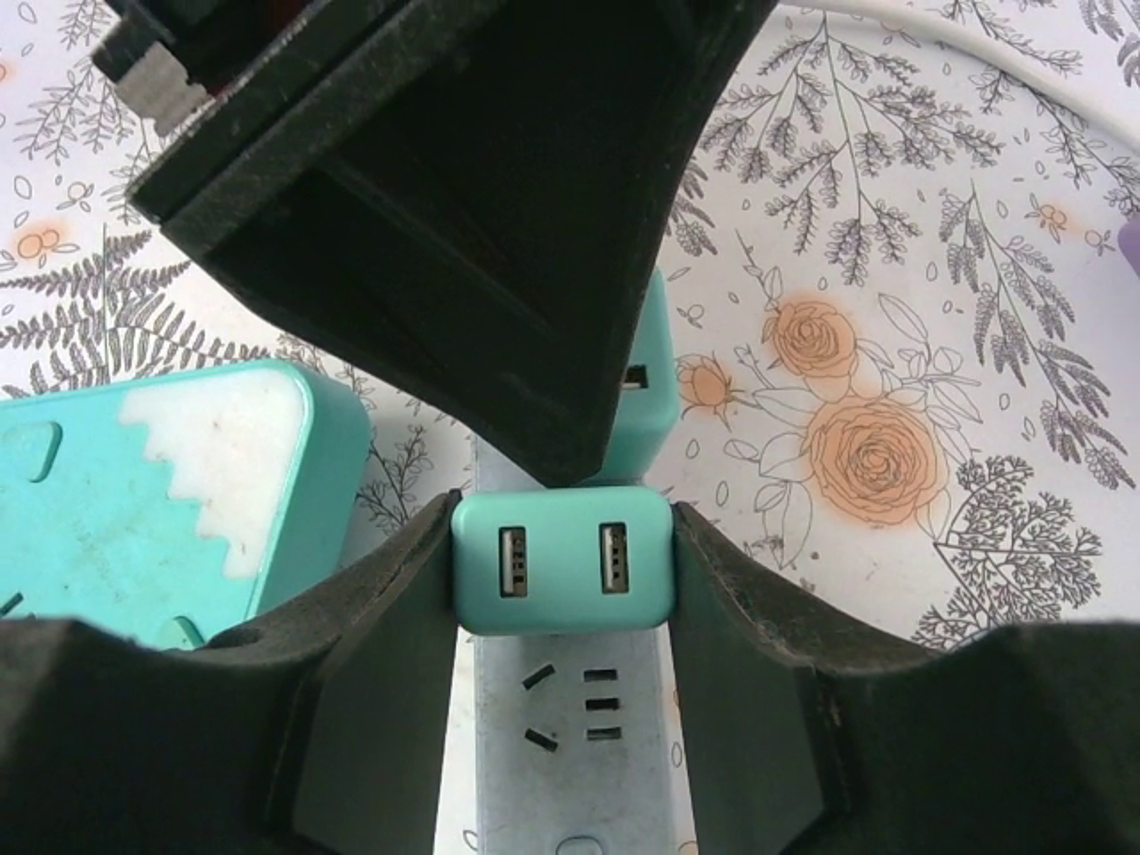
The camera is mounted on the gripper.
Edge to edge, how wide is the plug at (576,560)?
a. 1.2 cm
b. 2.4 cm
b
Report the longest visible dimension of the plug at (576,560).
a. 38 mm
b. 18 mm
a
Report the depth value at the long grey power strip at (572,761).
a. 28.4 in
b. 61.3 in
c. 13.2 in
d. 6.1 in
d
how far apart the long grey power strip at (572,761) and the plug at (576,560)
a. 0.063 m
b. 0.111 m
a
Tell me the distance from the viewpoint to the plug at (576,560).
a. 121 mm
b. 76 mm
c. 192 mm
a
